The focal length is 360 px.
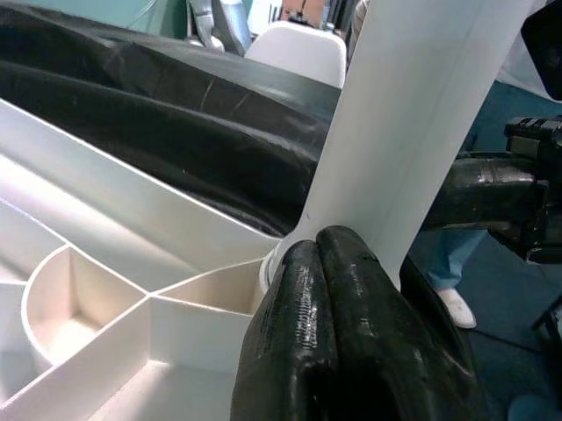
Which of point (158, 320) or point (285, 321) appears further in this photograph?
point (158, 320)

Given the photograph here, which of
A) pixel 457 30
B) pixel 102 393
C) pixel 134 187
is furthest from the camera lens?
pixel 134 187

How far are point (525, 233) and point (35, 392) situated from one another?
0.176 m

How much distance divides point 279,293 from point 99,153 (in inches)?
6.92

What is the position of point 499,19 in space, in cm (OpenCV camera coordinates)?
(5.0, -4.4, 8.3)

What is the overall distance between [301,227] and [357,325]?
0.059 meters

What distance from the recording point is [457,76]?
3.39 inches

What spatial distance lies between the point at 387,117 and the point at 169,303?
96mm

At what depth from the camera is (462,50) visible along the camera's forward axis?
8.4 cm

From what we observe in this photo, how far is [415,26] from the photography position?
0.281 feet

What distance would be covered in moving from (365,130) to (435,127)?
1.7 cm

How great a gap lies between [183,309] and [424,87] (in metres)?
0.106

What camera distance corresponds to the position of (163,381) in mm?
134

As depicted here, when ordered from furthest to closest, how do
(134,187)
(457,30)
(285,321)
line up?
1. (134,187)
2. (457,30)
3. (285,321)

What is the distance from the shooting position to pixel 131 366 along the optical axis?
13.6 centimetres

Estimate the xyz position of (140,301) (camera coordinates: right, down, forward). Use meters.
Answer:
(-0.053, 0.034, 0.130)

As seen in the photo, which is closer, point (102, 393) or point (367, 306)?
point (367, 306)

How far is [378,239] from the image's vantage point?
0.104m

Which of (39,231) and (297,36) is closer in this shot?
(39,231)

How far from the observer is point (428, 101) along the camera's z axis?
8.7 cm

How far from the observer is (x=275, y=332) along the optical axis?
59mm

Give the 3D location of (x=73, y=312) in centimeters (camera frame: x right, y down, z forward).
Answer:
(-8.8, 4.3, 14.7)

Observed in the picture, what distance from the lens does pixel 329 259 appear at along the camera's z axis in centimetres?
7.8
